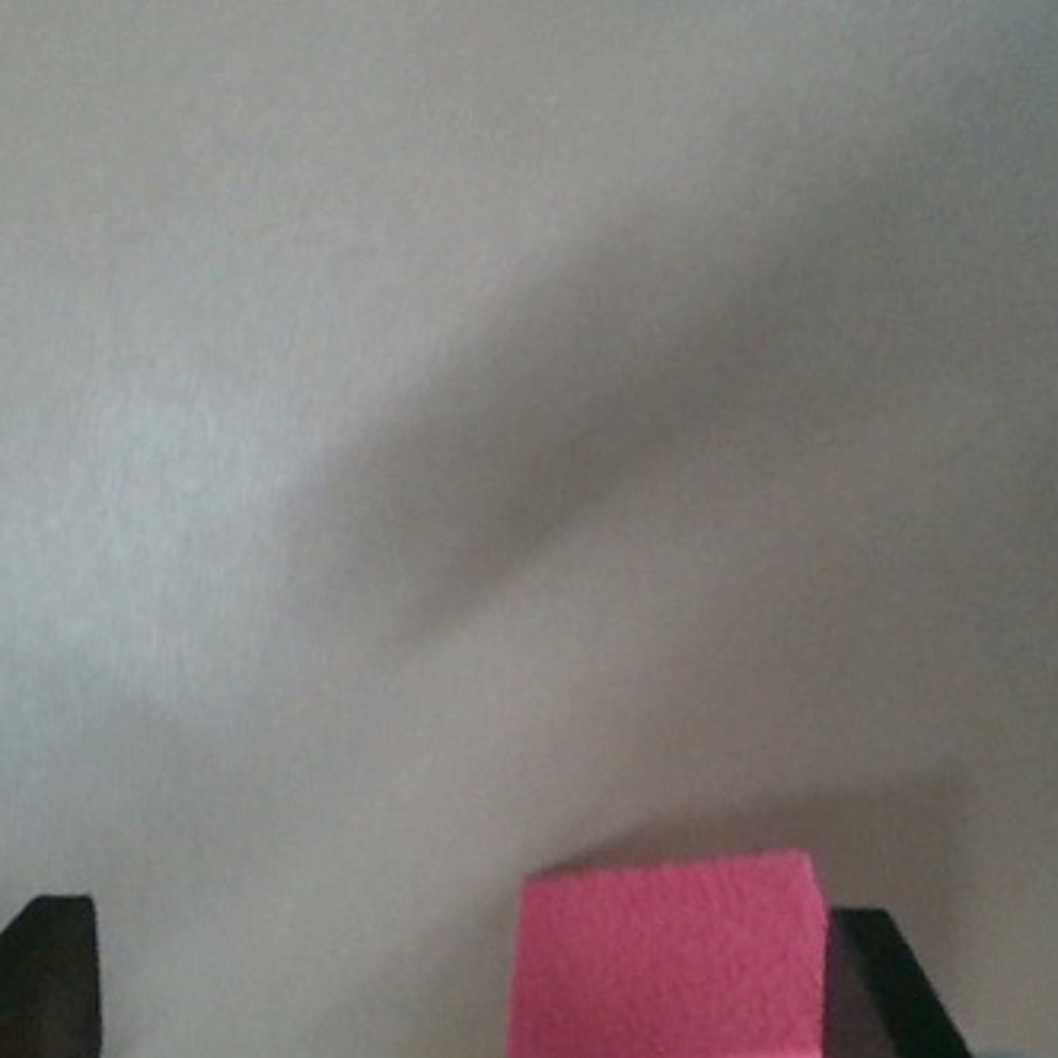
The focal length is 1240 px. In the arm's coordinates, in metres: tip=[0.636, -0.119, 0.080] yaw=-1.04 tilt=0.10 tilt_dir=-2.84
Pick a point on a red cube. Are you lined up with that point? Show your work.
Red cube: at (667, 1046)
Spot straight below the gripper: (500, 733)
Offset right in the image: about 0.029 m
Offset up in the image: about -0.035 m
Image right, in the arm's axes = (cos(yaw), sin(yaw)) = (cos(-1.04), sin(-1.04)) = (0.506, -0.862)
Image up, in the arm's axes = (-sin(yaw), cos(yaw)) = (0.862, 0.506)
Move = offset right * image right + offset up * image up = 0.029 * (0.506, -0.862) + (-0.035) * (0.862, 0.506) = (-0.015, -0.043) m
Goal = tip + move = (0.636, -0.119) + (-0.015, -0.043) = (0.621, -0.162) m
Distance to move = sqrt((-0.015)^2 + (-0.043)^2) = 0.046 m
Lined up (within 0.02 m)? 0.046 >= 0.02, so no
